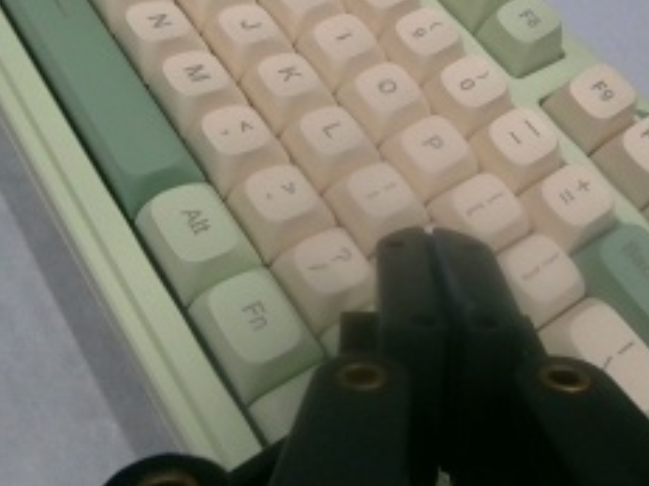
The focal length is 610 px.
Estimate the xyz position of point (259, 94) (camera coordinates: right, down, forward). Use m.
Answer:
(-0.015, -0.035, 0.145)

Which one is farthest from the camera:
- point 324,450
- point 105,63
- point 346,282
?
point 105,63

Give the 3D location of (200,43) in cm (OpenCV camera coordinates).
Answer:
(-2.9, -4.8, 15.1)

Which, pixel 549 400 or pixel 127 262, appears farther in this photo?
pixel 127 262

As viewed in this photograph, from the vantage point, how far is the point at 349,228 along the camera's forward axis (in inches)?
5.14

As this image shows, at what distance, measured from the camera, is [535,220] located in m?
0.135

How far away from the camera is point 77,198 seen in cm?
13.3

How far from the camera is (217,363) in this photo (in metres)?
0.119

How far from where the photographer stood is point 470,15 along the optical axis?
0.164 meters

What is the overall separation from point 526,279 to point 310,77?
0.226 feet

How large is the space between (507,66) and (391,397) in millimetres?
118

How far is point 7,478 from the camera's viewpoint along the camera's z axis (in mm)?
122

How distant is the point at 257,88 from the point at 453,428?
9.6cm

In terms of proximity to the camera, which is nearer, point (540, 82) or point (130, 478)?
point (130, 478)

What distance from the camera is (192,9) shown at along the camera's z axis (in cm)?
15.9

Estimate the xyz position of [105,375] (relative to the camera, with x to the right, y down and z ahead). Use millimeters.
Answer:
(-47, 29, 134)

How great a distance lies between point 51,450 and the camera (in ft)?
0.411

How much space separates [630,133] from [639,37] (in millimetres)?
110

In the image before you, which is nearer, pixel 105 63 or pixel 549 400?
pixel 549 400

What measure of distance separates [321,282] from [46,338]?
64 millimetres

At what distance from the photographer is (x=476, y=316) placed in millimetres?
78

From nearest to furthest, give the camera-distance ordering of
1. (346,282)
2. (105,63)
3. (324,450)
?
(324,450) → (346,282) → (105,63)

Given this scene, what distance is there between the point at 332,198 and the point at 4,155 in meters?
0.087
